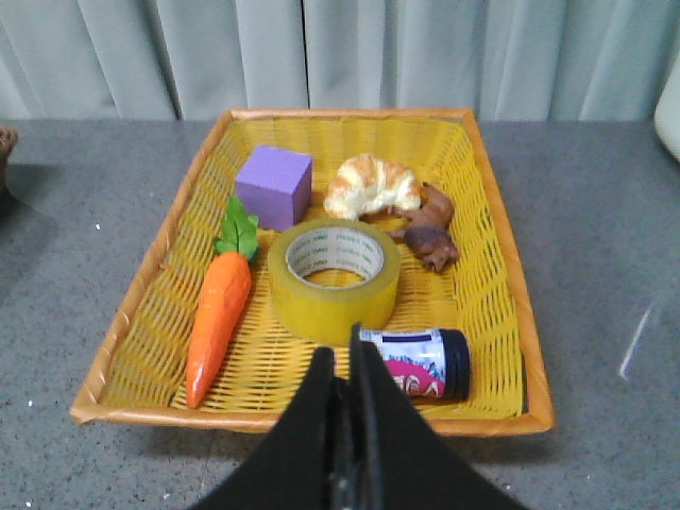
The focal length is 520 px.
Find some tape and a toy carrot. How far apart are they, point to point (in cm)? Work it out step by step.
Tape: at (317, 312), depth ~ 39.8 cm
Toy carrot: at (227, 281), depth ~ 43.6 cm
Offset across the image ~ 7.9 cm
Depth offset = 43.6 - 39.8 = 3.8 cm
Straight-line distance = sqrt(offset across the image**2 + depth offset**2) = sqrt(7.9**2 + 3.8**2) = 8.8 cm
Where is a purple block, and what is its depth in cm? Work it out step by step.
Pixel: (274, 177)
Opposite edges: (265, 227), (281, 149)
Apparent span = sqrt((281 - 265)**2 + (227 - 149)**2) = 80 px
Physical span ~ 8.0 cm
Distance = focal length * physical span / apparent span = 520 * 8.0 / 80 = 52.0 cm
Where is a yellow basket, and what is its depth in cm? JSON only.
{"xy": [133, 385], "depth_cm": 35.8}
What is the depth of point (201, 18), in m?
0.680
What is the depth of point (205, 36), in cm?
69.5
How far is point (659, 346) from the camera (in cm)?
42.4
